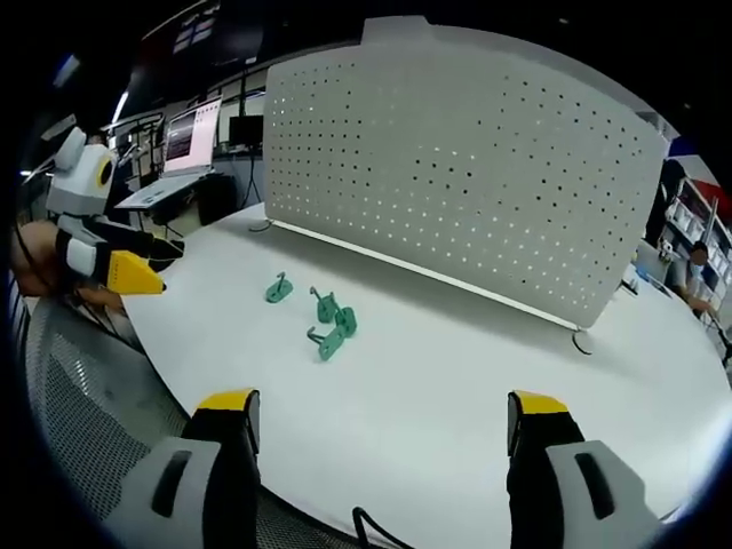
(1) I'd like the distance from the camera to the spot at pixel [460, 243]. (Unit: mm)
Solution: 353
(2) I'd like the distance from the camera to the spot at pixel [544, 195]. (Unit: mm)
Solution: 258
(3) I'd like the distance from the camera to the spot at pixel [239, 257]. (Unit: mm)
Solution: 389
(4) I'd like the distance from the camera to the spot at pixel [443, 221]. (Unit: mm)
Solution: 348
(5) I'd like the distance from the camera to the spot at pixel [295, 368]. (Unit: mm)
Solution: 231
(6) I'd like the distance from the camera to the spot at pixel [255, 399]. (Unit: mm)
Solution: 93
